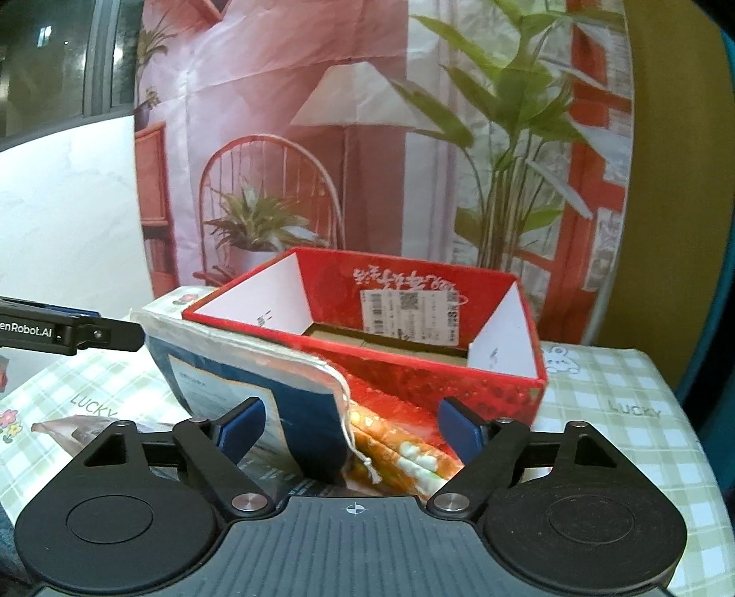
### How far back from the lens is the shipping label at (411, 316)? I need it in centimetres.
about 46.5 centimetres

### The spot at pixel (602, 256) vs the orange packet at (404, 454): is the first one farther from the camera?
yes

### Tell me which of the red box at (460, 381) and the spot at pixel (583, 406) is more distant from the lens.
the spot at pixel (583, 406)

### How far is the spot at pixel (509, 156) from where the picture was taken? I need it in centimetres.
about 48.3 centimetres

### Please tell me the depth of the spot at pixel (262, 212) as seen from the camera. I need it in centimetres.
about 69.2 centimetres

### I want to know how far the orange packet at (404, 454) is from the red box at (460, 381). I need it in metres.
about 0.074 metres

